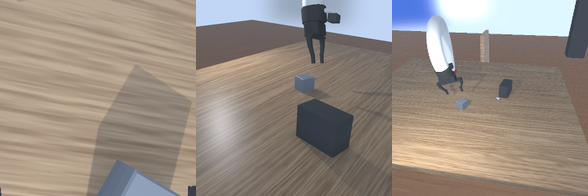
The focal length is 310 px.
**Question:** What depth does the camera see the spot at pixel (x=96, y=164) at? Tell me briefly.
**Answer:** Roughly 0.198 m from the viewpoint.

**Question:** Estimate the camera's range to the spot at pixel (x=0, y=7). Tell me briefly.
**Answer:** Estimated at 0.194 m.

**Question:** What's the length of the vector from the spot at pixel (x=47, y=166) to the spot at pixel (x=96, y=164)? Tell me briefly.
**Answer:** Around 0.031 m.

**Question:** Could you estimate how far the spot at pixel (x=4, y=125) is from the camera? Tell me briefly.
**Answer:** That's 0.190 m.

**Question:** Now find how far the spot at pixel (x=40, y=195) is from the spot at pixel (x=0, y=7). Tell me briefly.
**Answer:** Just about 0.119 m.

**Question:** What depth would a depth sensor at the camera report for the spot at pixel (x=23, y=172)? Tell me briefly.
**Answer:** About 0.190 m from the camera.

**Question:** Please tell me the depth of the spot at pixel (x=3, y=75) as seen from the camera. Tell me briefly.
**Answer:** 0.192 m from the camera.

